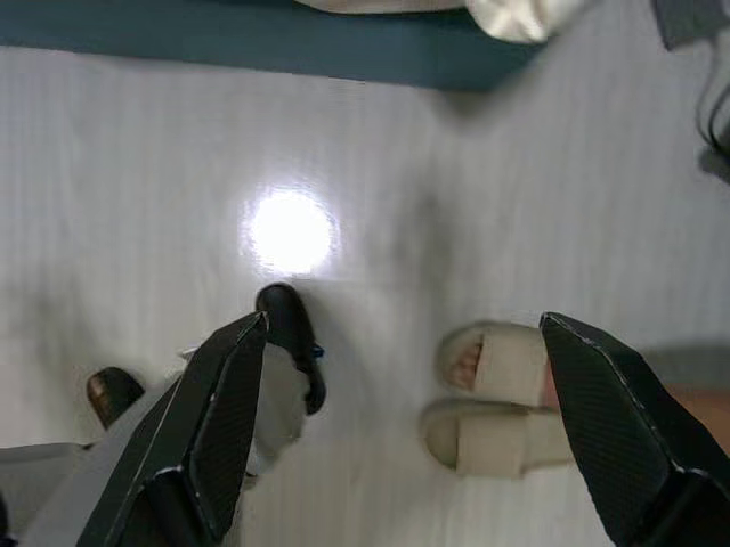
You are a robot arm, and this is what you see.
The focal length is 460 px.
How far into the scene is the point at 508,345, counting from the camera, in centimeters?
It's 60.8 centimetres away.
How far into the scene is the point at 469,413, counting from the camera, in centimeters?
It's 66.9 centimetres away.
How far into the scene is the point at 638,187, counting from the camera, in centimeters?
It's 68.2 centimetres away.
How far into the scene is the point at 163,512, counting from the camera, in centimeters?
It's 6.9 centimetres away.
